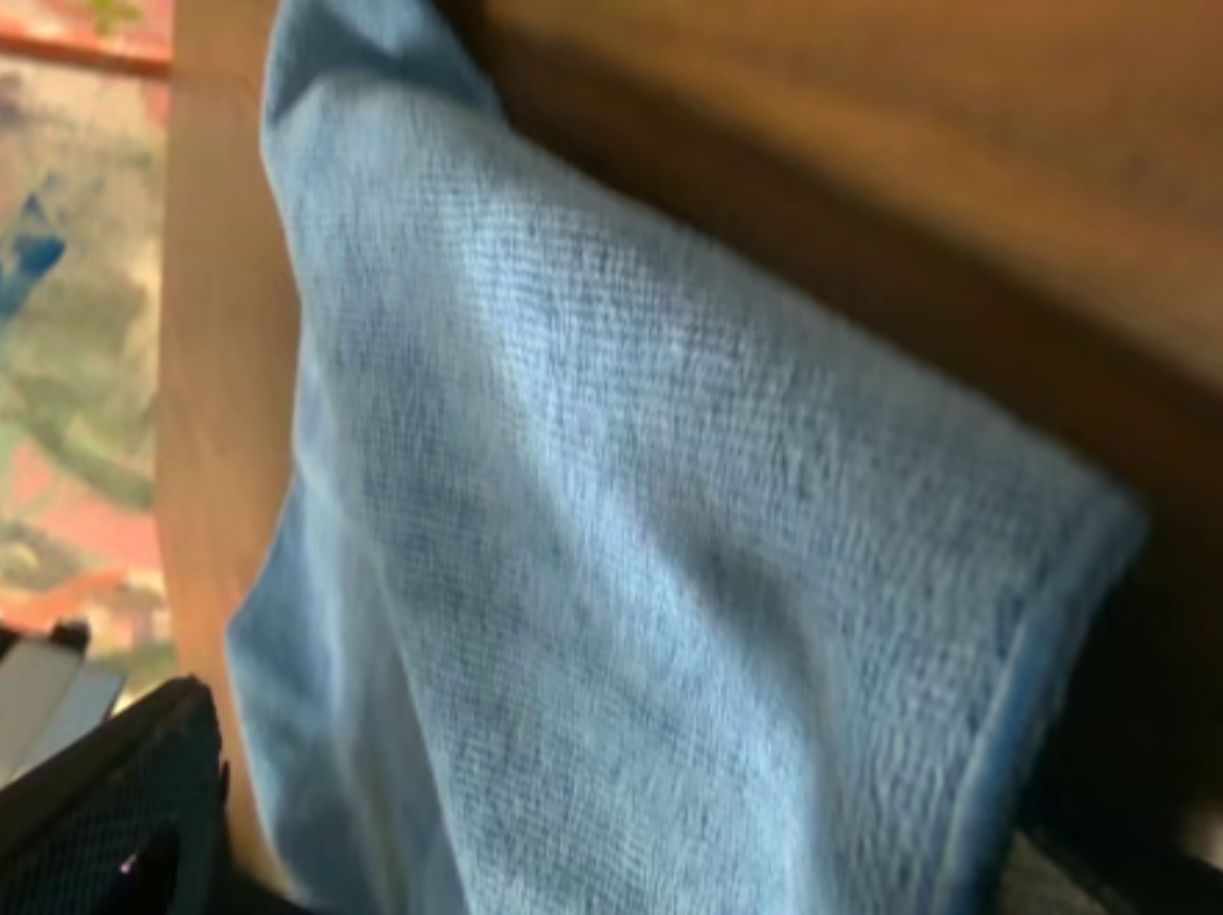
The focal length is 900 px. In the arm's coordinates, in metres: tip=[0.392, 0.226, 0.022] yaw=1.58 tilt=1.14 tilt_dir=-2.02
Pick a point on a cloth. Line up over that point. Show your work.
Cloth: pixel (655, 633)
Going straight down, the gripper lands at: (701, 714)
Gap right in the picture ~ -0.007 m
Gap up in the picture ~ 0.008 m
Picture right, in the arm's axes = (cos(yaw), sin(yaw)) = (cos(1.58), sin(1.58)) = (-0.009, 1.000)
Picture up, in the arm's axes = (-sin(yaw), cos(yaw)) = (-1.000, -0.009)
Move = gap right * picture right + gap up * picture up = -0.007 * (-0.009, 1.000) + 0.008 * (-1.000, -0.009) = (-0.008, -0.007) m
Goal = tip + move = (0.392, 0.226) + (-0.008, -0.007) = (0.384, 0.219) m
Distance to move = sqrt((-0.008)**2 + (-0.007)**2) = 0.011 m
Lined up before moving (within 0.02 m)? 0.011 < 0.02, so yes
